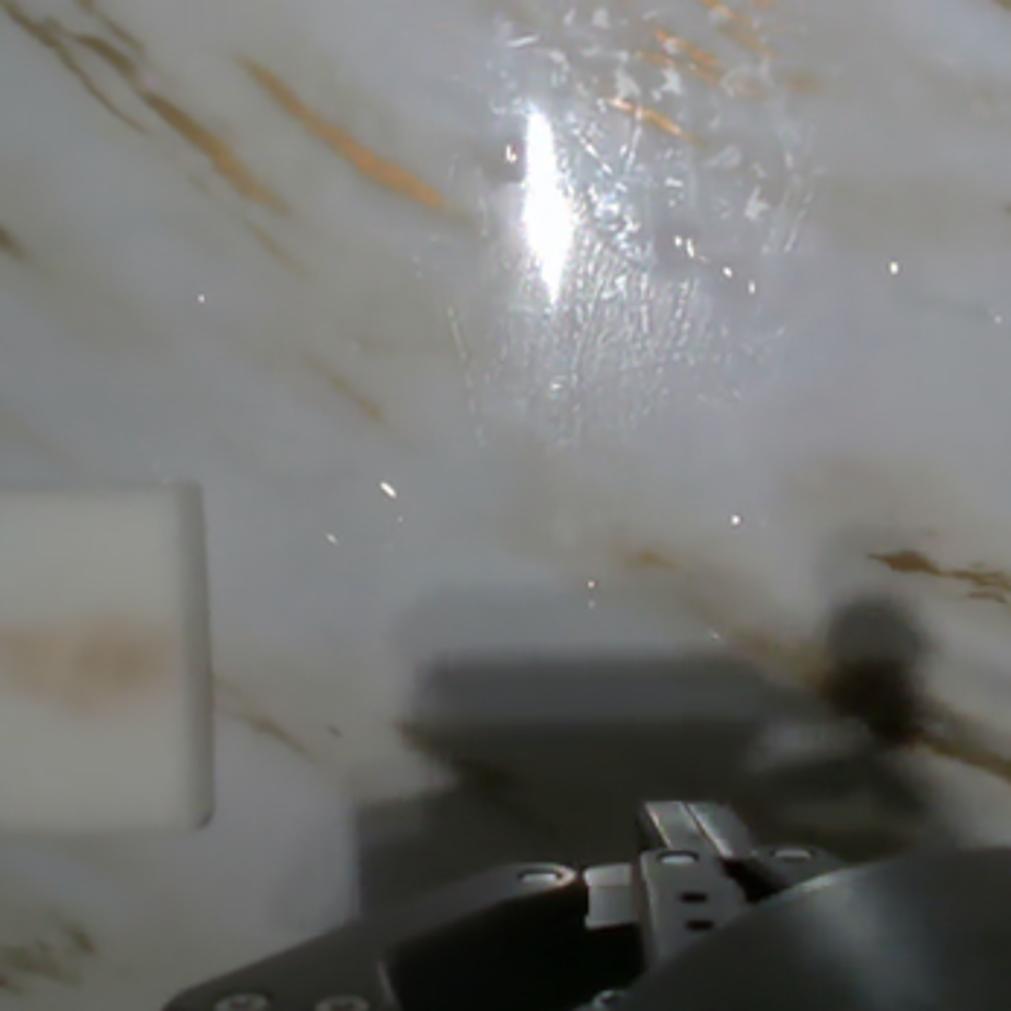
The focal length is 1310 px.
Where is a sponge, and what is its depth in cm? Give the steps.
Location: (77, 578)
Edge pixels: (71, 492), (84, 833)
Apparent size = sqrt((84 - 71)^2 + (833 - 492)^2) = 341 px
True size ≈ 9.5 cm
Depth = focal length * true size / apparent size = 1310 * 9.5 / 341 = 36.5 cm
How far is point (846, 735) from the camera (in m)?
0.386
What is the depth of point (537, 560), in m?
0.385
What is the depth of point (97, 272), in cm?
38.3
